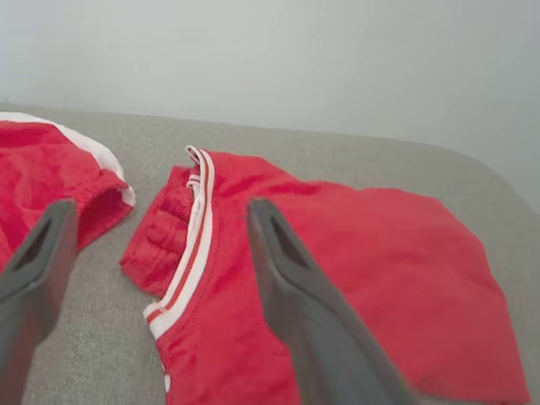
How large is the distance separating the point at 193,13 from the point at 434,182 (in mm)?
362

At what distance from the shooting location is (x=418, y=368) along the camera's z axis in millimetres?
244

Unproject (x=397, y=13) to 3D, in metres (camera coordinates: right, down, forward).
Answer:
(0.163, -0.244, 0.578)

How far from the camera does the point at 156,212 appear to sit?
276 mm

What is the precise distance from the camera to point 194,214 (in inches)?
11.02

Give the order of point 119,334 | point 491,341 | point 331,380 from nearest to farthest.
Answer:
point 331,380
point 119,334
point 491,341

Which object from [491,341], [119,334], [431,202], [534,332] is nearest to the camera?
[119,334]

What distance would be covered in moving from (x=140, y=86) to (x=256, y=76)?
0.171 metres

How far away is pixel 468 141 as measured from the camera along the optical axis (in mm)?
700

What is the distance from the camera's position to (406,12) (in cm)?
57.9

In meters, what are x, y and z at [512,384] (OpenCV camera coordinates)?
(0.123, 0.093, 0.256)

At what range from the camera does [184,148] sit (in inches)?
15.90

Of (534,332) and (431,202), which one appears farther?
(431,202)

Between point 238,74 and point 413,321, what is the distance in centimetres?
44.6

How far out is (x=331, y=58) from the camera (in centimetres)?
60.5

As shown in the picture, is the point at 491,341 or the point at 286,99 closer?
the point at 491,341

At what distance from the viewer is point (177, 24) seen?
1.837 ft

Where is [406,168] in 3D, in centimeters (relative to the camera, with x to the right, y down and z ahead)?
(12.7, -3.3, 44.4)

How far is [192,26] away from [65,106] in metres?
0.236

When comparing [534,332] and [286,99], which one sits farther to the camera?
[286,99]

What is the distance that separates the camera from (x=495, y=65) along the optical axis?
631mm

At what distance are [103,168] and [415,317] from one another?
22.7 centimetres

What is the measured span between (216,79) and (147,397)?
48.7 cm
